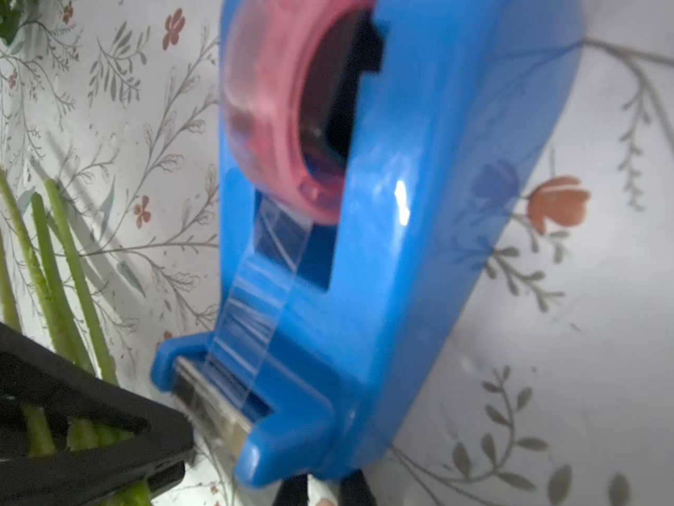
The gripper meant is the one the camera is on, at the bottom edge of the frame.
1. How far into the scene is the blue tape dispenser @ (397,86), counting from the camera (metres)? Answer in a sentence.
The distance between the camera and the blue tape dispenser @ (397,86) comes out to 0.052 m.
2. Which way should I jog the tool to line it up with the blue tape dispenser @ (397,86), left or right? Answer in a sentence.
To center on the blue tape dispenser @ (397,86), the arm must translate right.
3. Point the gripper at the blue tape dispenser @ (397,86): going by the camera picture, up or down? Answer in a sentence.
In the wrist camera image, pointing straight at the blue tape dispenser @ (397,86) requires the gripper to move up.
